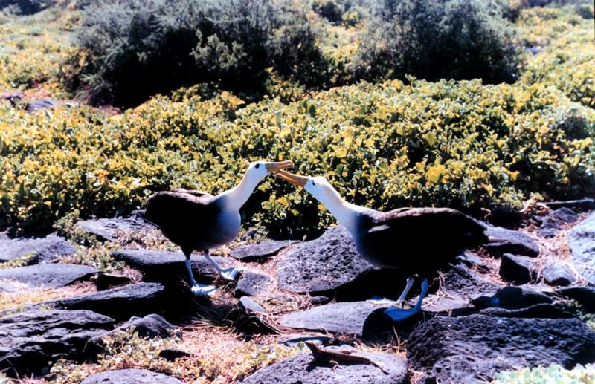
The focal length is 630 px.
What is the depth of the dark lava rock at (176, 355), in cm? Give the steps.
Edges: (158, 355), (191, 355)
Actual size: about 22.5 cm
Size in pixels = 191 - 158 = 33 px
Depth = focal length * actual size / size in pixels = 630 * 22.5 / 33 = 429.5 cm
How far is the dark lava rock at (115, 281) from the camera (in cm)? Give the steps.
Edges: (96, 287), (130, 278)
Actual size: about 31.4 cm
Size in pixels = sqrt((130 - 96)^2 + (287 - 278)^2) = 35 px
Depth = focal length * actual size / size in pixels = 630 * 31.4 / 35 = 565.2 cm
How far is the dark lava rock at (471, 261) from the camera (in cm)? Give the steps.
Edges: (461, 254), (490, 271)
Actual size: about 30.8 cm
Size in pixels = sqrt((490 - 461)^2 + (271 - 254)^2) = 34 px
Depth = focal length * actual size / size in pixels = 630 * 30.8 / 34 = 570.7 cm
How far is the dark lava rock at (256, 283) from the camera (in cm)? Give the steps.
Edges: (235, 283), (272, 283)
Actual size: about 33.2 cm
Size in pixels = 272 - 235 = 37 px
Depth = focal length * actual size / size in pixels = 630 * 33.2 / 37 = 565.3 cm
